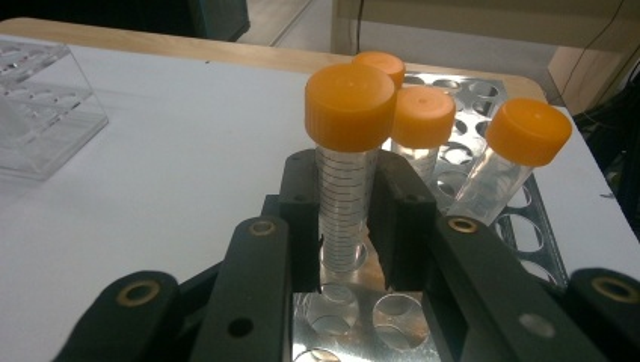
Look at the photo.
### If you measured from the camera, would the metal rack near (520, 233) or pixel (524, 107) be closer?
pixel (524, 107)

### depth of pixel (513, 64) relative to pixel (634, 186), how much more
86.3 centimeters

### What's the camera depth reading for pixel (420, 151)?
10.2 centimeters

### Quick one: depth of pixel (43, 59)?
24.4 centimeters

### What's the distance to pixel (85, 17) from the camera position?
119.3 centimeters

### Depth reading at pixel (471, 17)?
129.8 centimeters

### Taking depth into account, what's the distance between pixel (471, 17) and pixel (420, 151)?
147.4 centimeters

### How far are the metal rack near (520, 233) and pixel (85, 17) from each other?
154.6 centimeters

